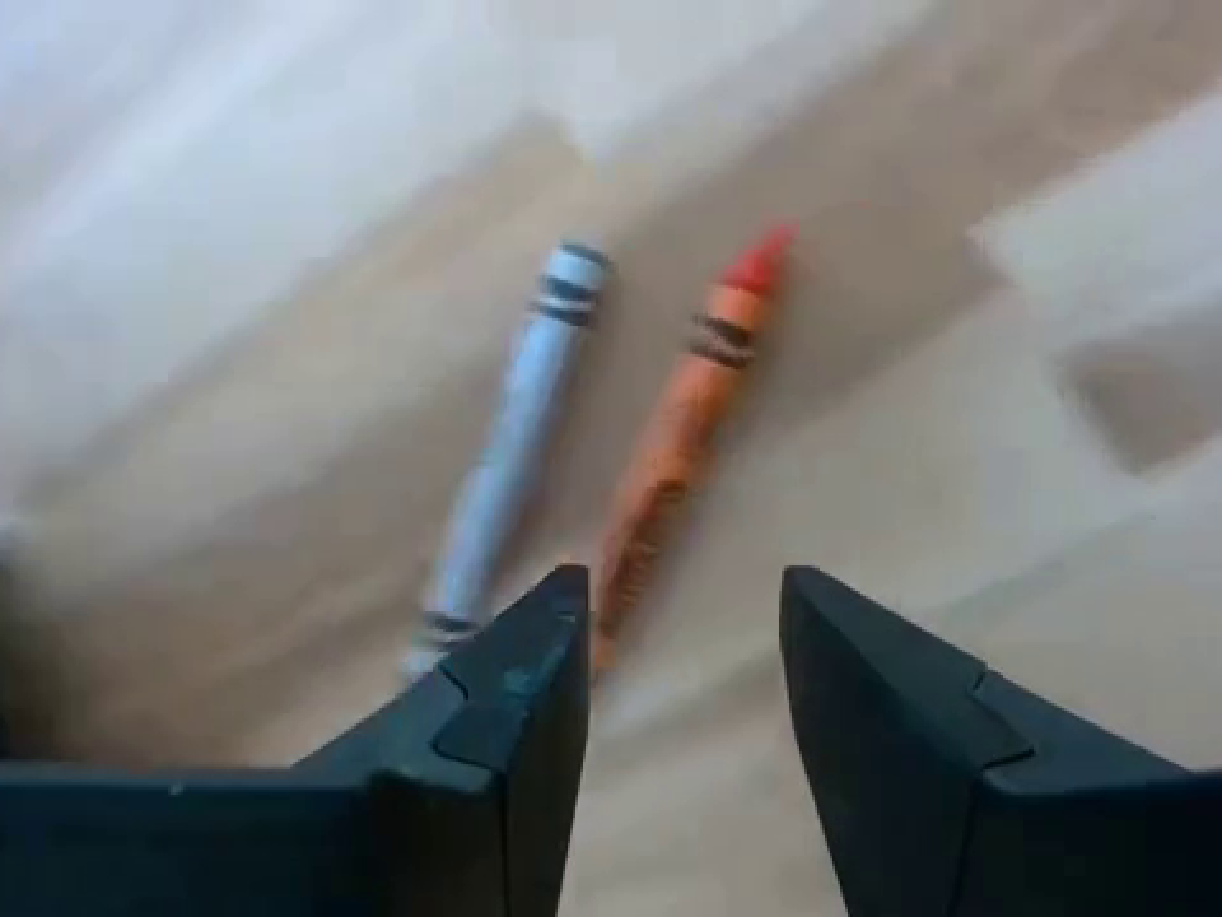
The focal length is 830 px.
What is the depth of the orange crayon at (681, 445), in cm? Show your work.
Physical span ≈ 1.2 cm
Edges: (644, 428), (711, 459)
Apparent span = √((711 - 644)² + (459 - 428)²) = 74 px
Distance = focal length · physical span / apparent span = 830 · 1.2 / 74 = 13.5 cm
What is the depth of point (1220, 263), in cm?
11.5
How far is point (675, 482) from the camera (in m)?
0.14
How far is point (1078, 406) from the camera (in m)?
0.12
